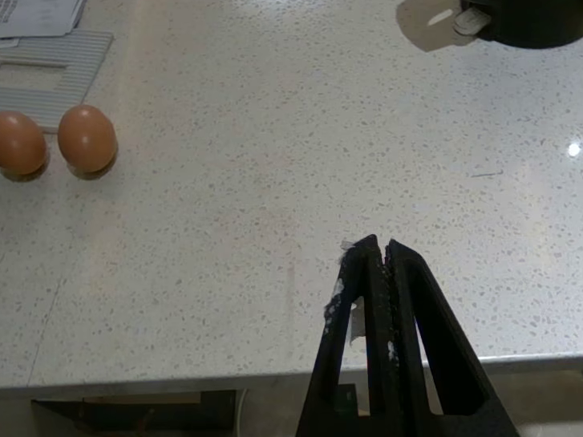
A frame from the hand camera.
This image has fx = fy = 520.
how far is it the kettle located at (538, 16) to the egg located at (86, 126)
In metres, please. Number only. 0.398
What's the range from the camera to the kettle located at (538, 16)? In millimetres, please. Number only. 451
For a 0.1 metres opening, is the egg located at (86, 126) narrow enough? yes
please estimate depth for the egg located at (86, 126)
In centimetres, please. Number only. 42.4
